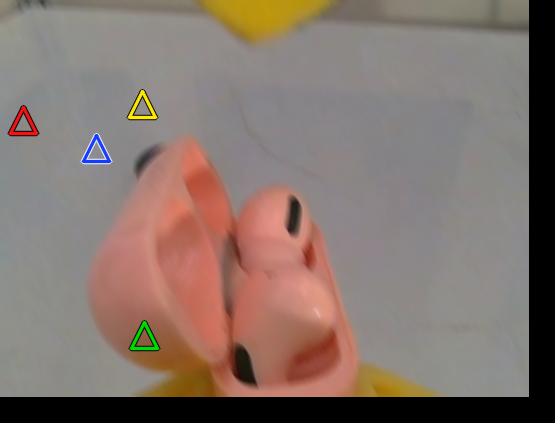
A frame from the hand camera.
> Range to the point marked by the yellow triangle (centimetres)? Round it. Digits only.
47
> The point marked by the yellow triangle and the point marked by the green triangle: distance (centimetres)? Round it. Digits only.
44
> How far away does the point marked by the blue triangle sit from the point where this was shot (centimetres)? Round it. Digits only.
42
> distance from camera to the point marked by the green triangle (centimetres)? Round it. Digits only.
6
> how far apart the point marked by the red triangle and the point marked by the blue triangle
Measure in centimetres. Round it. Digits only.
10
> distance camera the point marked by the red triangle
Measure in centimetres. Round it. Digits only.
46
